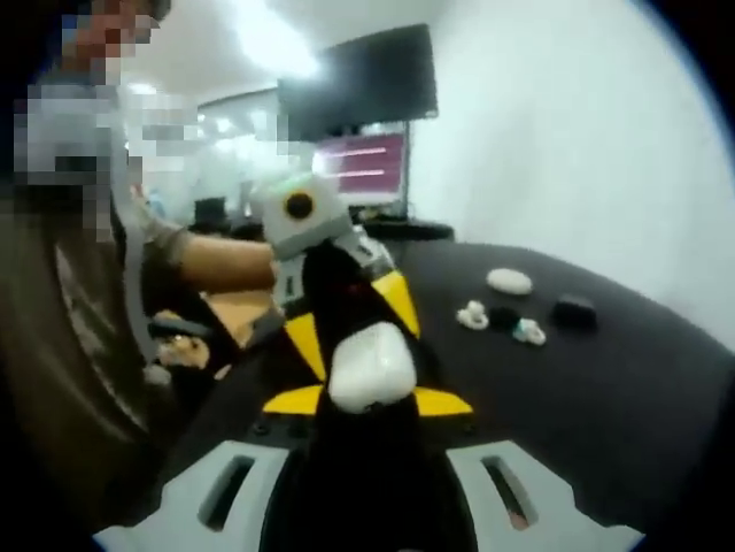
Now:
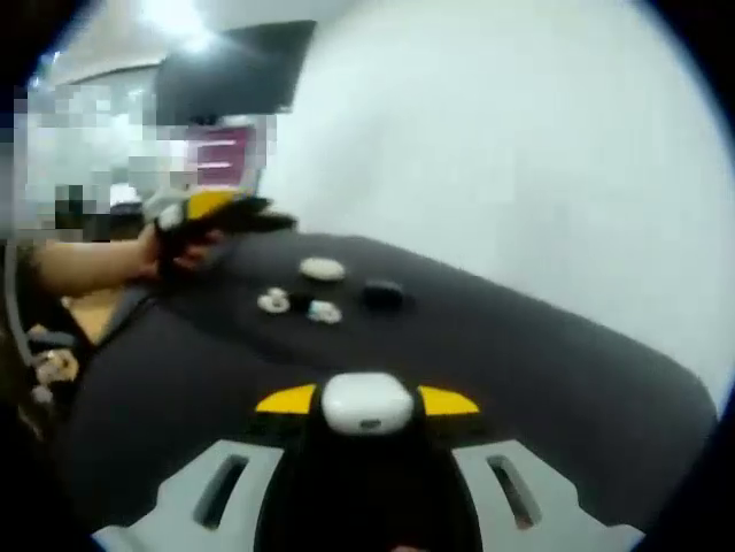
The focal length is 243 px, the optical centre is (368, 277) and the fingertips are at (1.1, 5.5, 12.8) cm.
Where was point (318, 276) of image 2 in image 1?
[507, 290]
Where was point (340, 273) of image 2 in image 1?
[528, 287]
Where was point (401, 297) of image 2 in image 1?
[595, 317]
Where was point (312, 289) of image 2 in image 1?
[503, 303]
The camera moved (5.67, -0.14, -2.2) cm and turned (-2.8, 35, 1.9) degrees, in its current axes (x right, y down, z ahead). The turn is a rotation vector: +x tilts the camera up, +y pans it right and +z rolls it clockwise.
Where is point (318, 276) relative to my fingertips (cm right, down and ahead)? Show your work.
Match in image 1: (507, 290)
Lens distortion: too large to triangulate
Depth by eye ~ 33.9 cm
Right of the camera = (x - centre x) * depth / focal length = (318 - 368) * 33.9 / 243 = -7.0 cm
Down from the camera = (y - centre y) * depth / focal length = (276 - 277) * 33.9 / 243 = -0.1 cm
Offset = (right, down, depth) - fingertips = (-7.0, -0.1, 33.9) - (1.1, 5.5, 12.8) = (-8.1, -5.6, 21.1) cm
Between the fingers? no
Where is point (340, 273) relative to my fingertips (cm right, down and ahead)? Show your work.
Match in image 1: (528, 287)
Lens distortion: too large to triangulate
Depth by eye ~ 35.0 cm
Right of the camera = (x - centre x) * depth / focal length = (340 - 368) * 35.0 / 243 = -4.0 cm
Down from the camera = (y - centre y) * depth / focal length = (273 - 277) * 35.0 / 243 = -0.6 cm
Offset = (right, down, depth) - fingertips = (-4.0, -0.6, 35.0) - (1.1, 5.5, 12.8) = (-5.1, -6.1, 22.2) cm
Between the fingers? no
